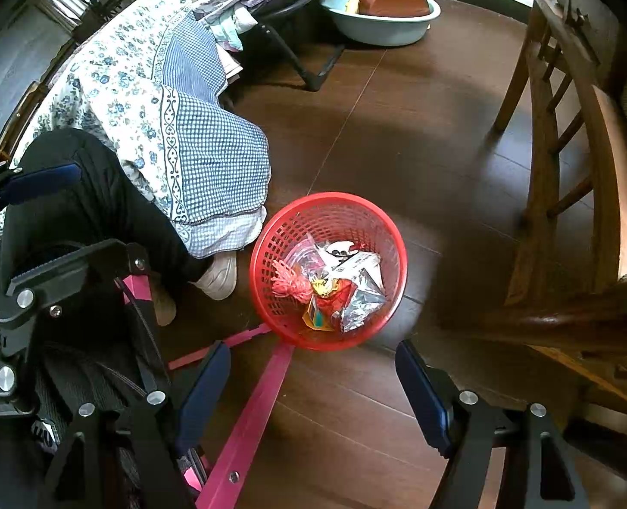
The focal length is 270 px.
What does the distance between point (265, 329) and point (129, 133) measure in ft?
1.365

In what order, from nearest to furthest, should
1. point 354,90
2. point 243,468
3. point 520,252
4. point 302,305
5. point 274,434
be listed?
point 243,468 < point 520,252 < point 302,305 < point 274,434 < point 354,90

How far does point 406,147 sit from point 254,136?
0.343 meters

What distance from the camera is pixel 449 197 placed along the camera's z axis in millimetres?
500

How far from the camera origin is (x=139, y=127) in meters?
0.220

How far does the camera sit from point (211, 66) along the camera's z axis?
0.492m

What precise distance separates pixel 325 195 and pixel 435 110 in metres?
0.463

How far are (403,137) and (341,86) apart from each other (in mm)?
258

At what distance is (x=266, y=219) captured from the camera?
1.929 ft

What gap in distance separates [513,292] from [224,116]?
1.376 ft

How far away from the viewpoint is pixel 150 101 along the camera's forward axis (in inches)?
9.02

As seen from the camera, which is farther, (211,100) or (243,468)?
(211,100)

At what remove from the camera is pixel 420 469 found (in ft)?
1.221

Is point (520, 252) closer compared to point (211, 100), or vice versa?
point (520, 252)

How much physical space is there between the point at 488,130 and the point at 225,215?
64.0cm

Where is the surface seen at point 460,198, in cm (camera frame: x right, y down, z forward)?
(30.8, -12.4, 49.4)

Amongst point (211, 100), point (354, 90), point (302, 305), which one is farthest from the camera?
point (354, 90)

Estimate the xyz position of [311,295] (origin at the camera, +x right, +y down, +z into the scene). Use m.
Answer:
(-0.003, 0.057, 0.373)

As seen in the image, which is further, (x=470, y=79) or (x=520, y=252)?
(x=470, y=79)

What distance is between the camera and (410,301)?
0.473 m

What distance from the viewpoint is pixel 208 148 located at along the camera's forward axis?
0.334 m

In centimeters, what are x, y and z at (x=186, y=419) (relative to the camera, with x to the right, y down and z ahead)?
(-3.8, 4.8, 6.1)

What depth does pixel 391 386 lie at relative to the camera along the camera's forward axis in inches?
17.32
